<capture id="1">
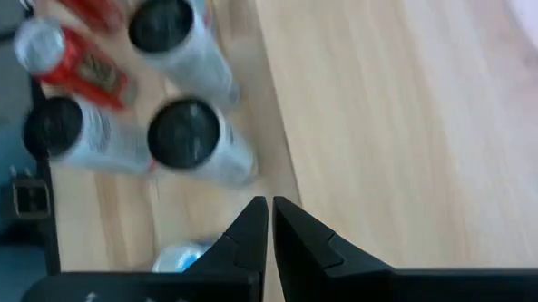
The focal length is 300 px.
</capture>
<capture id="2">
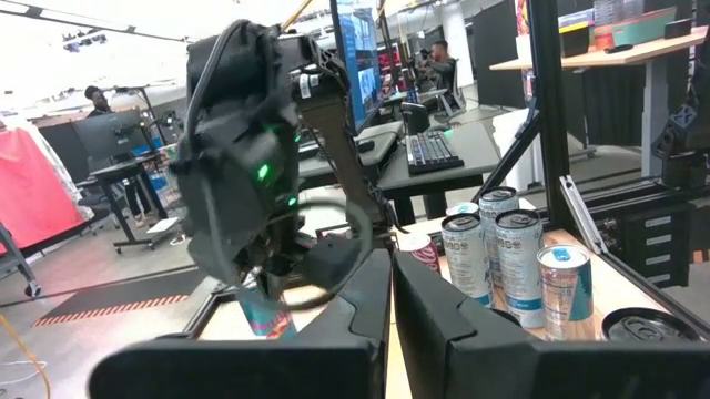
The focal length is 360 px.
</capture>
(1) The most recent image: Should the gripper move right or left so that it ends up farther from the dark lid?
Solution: Left
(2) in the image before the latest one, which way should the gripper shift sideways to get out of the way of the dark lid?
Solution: Right
